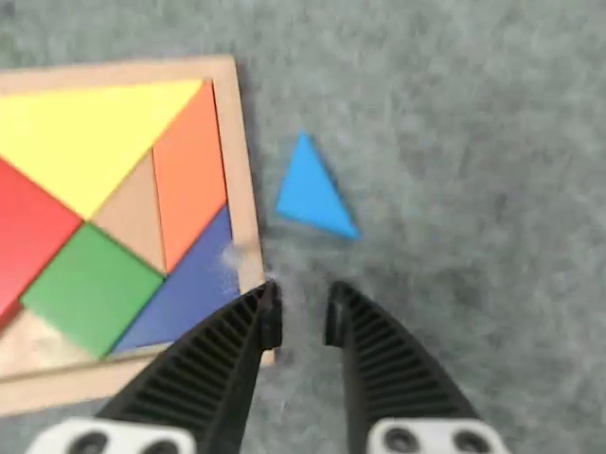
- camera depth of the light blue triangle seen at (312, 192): 17.0 cm
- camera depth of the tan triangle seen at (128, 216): 16.2 cm
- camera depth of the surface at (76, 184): 16.0 cm
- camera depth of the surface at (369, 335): 11.0 cm
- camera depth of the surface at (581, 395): 18.3 cm
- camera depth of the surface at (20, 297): 15.2 cm
